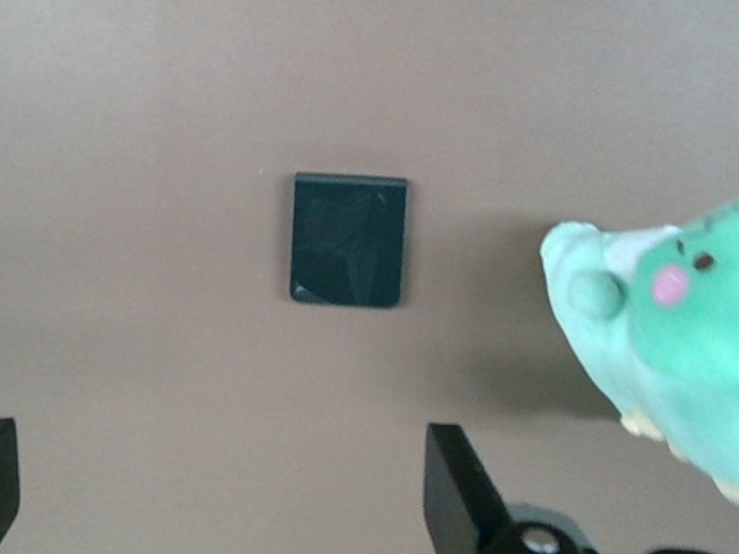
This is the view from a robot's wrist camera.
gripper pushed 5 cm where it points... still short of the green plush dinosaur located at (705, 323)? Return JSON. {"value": true}
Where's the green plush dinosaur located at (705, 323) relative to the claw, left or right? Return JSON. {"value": "right"}
